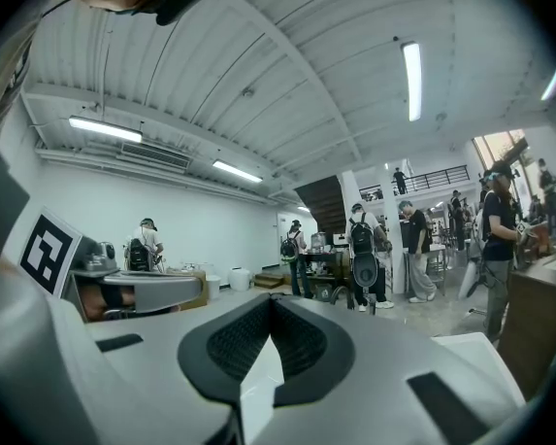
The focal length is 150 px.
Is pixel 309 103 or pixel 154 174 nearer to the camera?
pixel 309 103

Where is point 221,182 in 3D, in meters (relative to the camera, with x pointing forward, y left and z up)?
(3.748, 1.533, 1.104)

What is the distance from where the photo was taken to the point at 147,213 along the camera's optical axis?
2357 millimetres

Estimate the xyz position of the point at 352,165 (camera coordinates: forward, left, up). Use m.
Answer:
(2.853, -1.613, 1.210)

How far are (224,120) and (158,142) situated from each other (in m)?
1.255

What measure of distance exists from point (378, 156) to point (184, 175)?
13.898 ft

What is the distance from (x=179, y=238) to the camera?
2.838 m

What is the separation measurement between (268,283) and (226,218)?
204.1 cm

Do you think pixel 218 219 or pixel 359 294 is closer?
pixel 359 294

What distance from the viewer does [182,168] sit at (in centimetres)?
244.9

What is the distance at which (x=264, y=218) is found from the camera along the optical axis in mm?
4961

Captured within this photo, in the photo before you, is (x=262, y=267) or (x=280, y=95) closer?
(x=280, y=95)

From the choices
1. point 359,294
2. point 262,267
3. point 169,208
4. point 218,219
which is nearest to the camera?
point 359,294

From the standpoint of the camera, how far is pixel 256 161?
2.704 meters

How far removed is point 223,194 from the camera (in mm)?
3792

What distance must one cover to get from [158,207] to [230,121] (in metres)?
2.292

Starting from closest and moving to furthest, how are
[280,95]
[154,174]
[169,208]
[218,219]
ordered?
[280,95] < [154,174] < [169,208] < [218,219]

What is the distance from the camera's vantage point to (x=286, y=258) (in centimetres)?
265.8

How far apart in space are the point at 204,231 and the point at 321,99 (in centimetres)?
348.9

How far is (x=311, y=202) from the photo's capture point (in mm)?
4513

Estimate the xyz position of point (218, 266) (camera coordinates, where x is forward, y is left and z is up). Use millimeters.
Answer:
(3440, 1484, -1122)

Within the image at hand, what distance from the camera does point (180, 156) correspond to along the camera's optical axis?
224.1 cm

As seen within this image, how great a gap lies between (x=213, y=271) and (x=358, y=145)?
14.024 ft
